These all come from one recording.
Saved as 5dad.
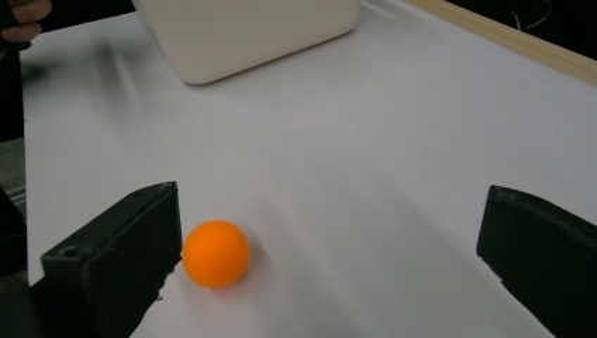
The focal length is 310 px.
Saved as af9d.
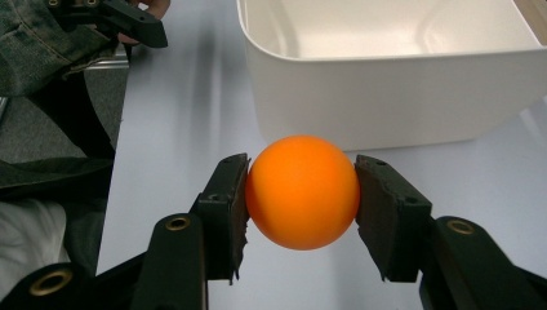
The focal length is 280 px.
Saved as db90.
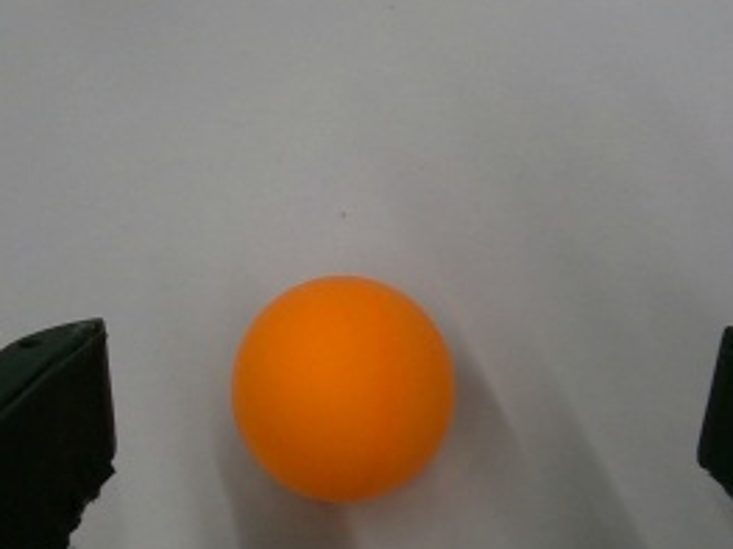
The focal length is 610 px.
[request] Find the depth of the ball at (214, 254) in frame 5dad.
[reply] 171 millimetres
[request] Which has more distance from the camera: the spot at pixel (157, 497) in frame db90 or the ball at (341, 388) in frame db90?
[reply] the spot at pixel (157, 497) in frame db90
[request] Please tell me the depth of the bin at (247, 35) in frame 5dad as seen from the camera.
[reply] 314 millimetres
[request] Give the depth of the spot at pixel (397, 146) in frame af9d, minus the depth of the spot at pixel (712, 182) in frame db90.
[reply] 139 millimetres
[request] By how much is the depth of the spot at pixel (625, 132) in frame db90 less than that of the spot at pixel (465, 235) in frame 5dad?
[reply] 49 millimetres
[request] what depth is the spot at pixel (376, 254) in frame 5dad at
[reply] 202 millimetres
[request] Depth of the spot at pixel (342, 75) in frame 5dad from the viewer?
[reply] 337 millimetres
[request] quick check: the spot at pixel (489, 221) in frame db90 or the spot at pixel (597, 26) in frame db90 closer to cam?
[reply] the spot at pixel (489, 221) in frame db90
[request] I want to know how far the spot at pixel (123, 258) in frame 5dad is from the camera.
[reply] 64 millimetres
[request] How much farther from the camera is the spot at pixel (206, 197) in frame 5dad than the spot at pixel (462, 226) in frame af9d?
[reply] 173 millimetres
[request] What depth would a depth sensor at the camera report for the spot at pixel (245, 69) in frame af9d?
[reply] 340 millimetres
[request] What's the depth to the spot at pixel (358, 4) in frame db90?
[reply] 185 millimetres
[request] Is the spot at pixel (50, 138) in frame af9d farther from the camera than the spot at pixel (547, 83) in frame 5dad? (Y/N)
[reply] Y
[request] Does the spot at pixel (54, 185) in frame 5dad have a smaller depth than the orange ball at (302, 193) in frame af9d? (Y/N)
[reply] N
